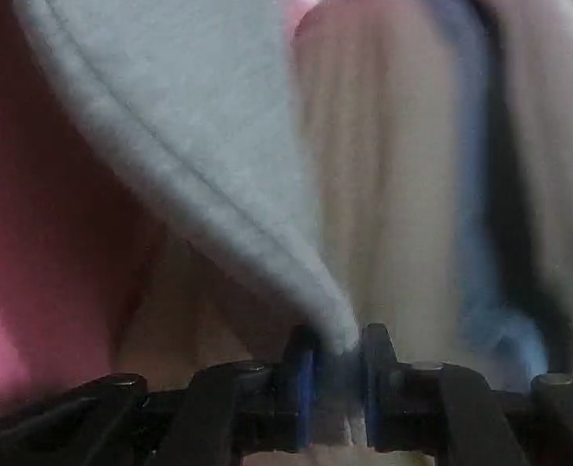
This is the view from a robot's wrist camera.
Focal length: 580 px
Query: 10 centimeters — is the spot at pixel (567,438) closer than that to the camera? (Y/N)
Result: Y
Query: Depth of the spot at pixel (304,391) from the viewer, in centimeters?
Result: 9.9 centimeters
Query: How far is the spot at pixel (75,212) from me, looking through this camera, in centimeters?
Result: 18.3 centimeters
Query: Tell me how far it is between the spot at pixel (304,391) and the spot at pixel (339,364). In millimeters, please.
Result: 22 millimeters
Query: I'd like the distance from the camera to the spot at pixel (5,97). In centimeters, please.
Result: 15.1 centimeters
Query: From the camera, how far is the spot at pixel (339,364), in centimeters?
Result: 11.9 centimeters
